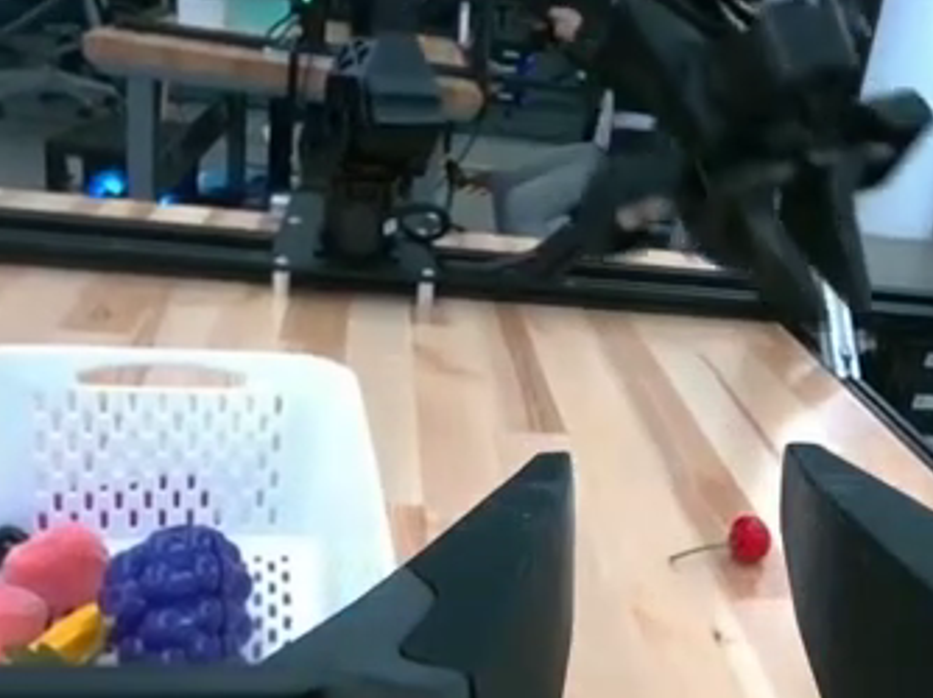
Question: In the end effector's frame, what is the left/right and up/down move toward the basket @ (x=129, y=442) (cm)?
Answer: left by 20.9 centimeters / down by 12.2 centimeters

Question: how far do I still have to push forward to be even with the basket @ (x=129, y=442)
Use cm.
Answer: 25.0 centimeters

